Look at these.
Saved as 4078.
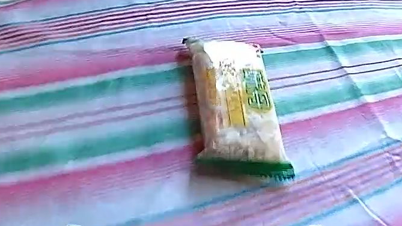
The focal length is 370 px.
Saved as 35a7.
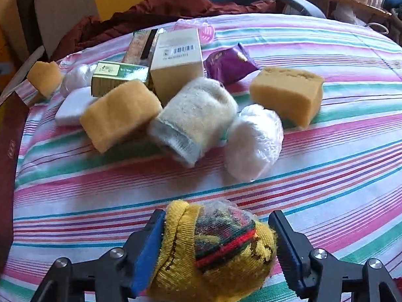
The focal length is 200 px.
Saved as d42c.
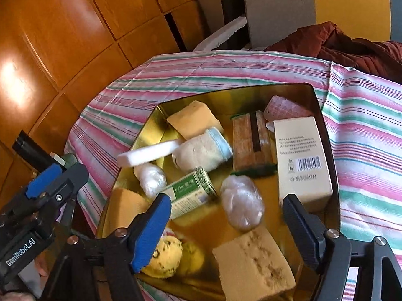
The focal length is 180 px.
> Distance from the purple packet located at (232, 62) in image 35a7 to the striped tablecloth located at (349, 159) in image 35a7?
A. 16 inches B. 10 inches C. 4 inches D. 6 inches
D
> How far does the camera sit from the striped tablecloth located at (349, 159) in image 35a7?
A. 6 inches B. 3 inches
A
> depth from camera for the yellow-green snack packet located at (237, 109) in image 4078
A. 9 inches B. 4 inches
A
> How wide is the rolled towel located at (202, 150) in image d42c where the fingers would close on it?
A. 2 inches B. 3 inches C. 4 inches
A
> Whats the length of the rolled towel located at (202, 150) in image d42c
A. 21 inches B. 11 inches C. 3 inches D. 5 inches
C
